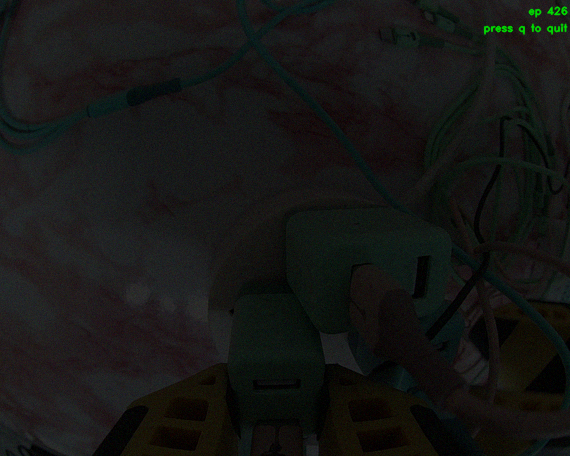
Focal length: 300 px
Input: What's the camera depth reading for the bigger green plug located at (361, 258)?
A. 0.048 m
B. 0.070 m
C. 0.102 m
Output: B. 0.070 m
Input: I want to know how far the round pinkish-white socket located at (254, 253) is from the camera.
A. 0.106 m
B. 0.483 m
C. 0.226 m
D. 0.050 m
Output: A. 0.106 m
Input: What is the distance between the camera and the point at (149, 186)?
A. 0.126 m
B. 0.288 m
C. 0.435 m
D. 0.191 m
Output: A. 0.126 m
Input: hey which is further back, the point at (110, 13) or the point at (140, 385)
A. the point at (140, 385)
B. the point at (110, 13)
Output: A. the point at (140, 385)
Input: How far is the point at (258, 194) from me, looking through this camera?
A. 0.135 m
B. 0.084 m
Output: A. 0.135 m
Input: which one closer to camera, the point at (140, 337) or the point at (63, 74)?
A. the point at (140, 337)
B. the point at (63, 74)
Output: B. the point at (63, 74)
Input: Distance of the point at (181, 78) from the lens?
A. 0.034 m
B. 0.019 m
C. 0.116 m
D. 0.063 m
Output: C. 0.116 m
